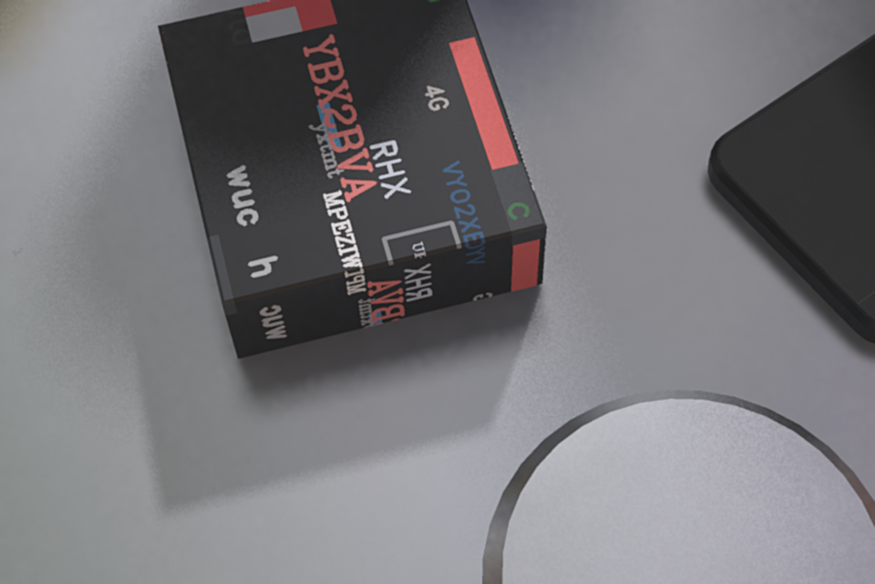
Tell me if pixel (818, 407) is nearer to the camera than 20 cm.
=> no
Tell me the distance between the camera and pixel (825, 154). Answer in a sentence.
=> I'd say 40.1 cm.
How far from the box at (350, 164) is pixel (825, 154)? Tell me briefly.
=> Looks like 12.0 cm.
